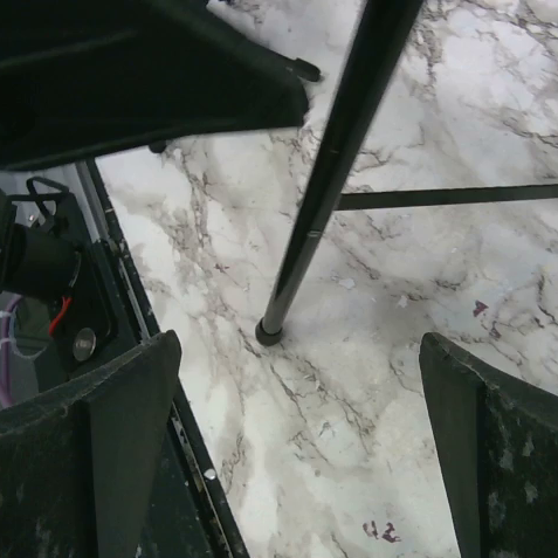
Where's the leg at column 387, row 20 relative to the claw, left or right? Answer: right
